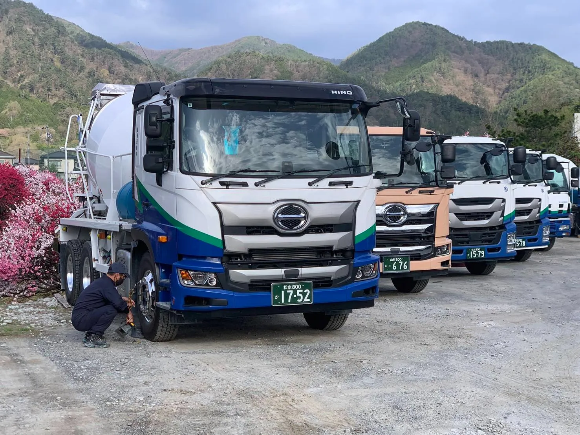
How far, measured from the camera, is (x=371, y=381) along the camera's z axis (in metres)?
6.61

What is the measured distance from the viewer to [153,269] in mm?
8133

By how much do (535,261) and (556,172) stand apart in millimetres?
2673

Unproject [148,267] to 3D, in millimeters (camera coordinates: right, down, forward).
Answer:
(-1588, 558, 8336)

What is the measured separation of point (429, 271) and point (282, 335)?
3570 millimetres

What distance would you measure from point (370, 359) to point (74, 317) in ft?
10.9

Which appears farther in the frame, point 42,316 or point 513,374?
point 42,316

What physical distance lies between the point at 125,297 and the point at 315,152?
10.1 feet

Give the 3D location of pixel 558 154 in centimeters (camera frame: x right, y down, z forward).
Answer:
(1334, -313, 3681)

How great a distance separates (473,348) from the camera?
8.04 meters

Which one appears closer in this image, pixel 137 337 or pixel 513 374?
pixel 513 374

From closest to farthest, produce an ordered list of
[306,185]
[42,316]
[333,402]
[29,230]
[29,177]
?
[333,402], [306,185], [42,316], [29,230], [29,177]

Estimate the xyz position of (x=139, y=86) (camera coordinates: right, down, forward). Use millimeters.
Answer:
(-1806, -1578, 8914)

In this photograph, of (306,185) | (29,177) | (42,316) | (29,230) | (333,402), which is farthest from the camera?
(29,177)

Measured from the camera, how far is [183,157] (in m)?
7.55

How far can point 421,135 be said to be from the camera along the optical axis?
505 inches

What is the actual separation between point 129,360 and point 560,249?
1594 centimetres

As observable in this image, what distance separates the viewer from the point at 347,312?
8.62 metres

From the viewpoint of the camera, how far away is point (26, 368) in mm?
7160

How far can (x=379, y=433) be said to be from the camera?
204 inches

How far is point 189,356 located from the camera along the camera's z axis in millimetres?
7613

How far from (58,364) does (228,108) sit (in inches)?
121

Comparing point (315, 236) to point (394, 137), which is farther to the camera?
point (394, 137)
